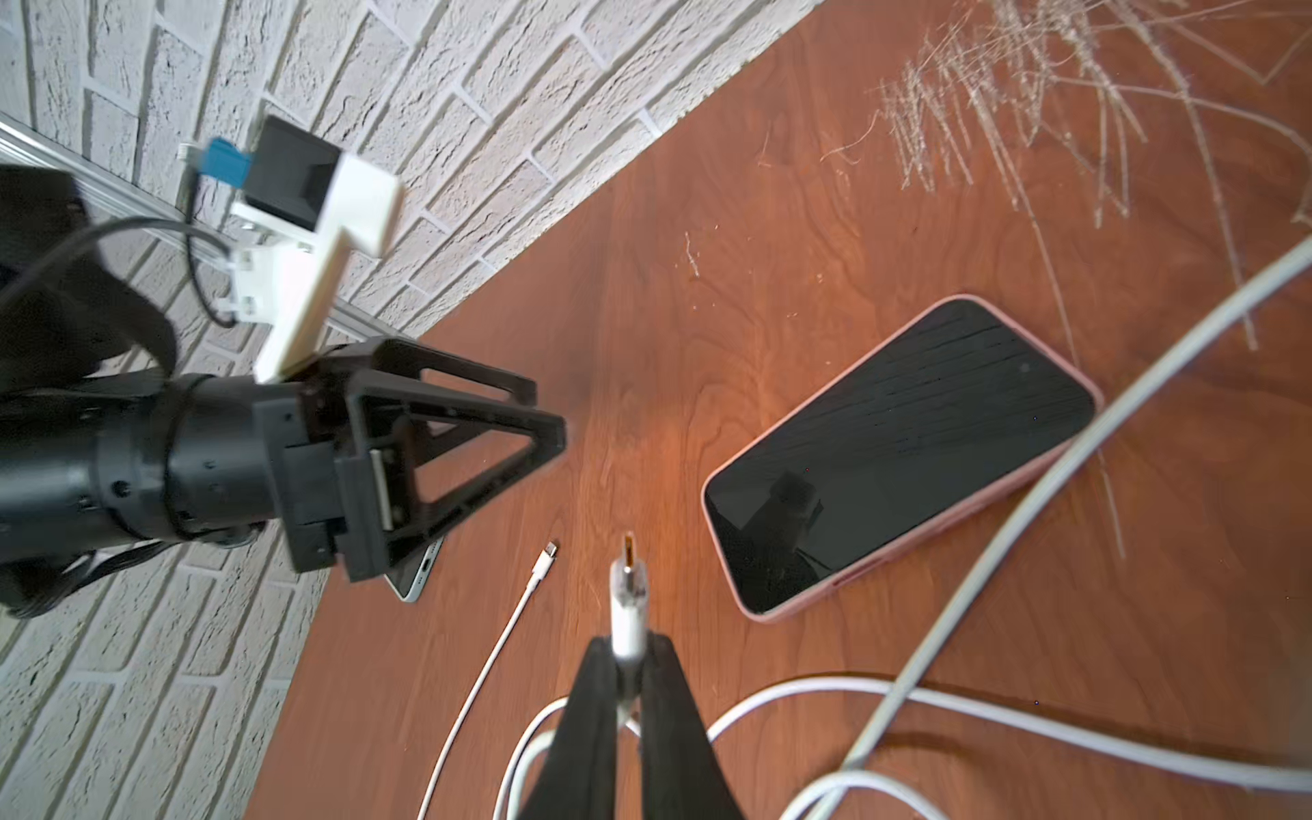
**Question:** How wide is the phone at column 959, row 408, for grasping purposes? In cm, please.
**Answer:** 7.8 centimeters

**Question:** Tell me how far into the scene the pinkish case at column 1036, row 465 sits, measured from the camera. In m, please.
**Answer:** 0.163 meters

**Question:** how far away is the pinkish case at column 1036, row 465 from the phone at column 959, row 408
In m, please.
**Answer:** 0.032 meters

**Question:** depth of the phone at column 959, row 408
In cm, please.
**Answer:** 18.7 centimeters

